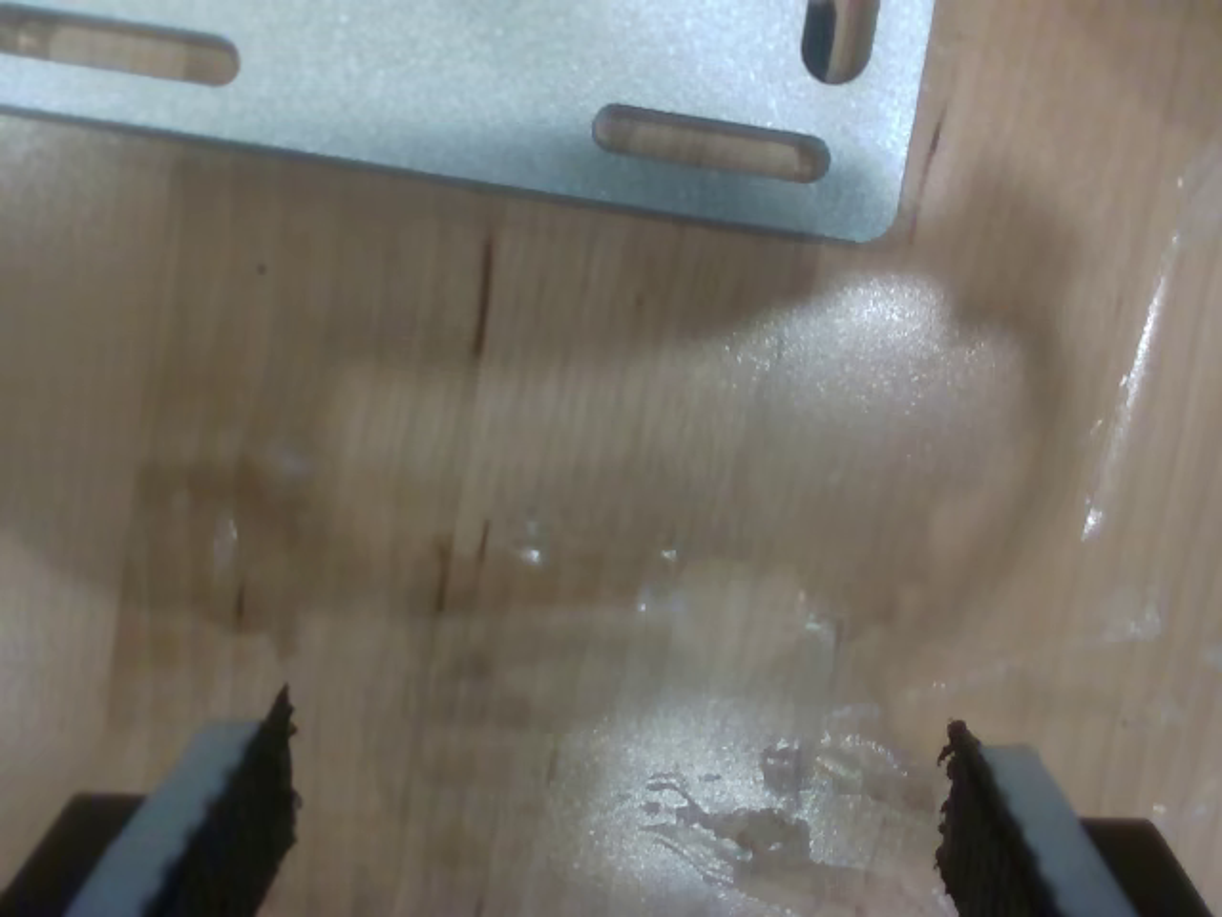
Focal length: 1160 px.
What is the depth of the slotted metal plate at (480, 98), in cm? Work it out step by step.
True span ≈ 10.6 cm
Edges: (90, 120), (913, 120)
Span in the image = 913 − 90 = 823 px
Depth = focal length × true span ÷ span in the image = 1160 × 10.6 ÷ 823 = 14.9 cm
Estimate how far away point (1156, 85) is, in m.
0.160
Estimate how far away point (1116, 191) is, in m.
0.163
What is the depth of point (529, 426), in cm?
16.3
